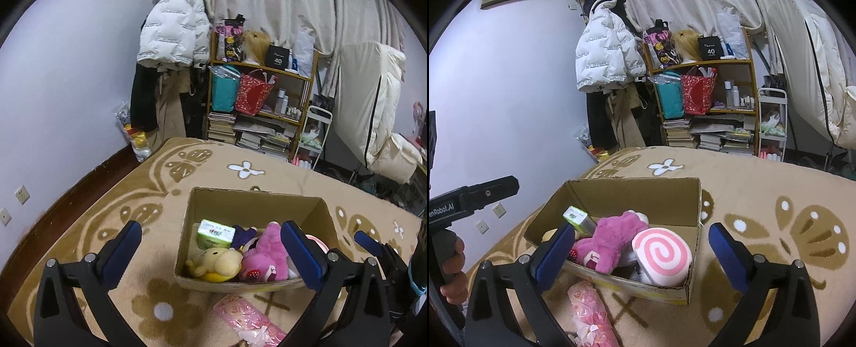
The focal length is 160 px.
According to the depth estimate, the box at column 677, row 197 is 238 mm from the camera.
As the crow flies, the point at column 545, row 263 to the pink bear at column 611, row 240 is 122 mm.
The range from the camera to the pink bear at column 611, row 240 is 182 mm.
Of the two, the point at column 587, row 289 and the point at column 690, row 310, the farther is the point at column 587, row 289.
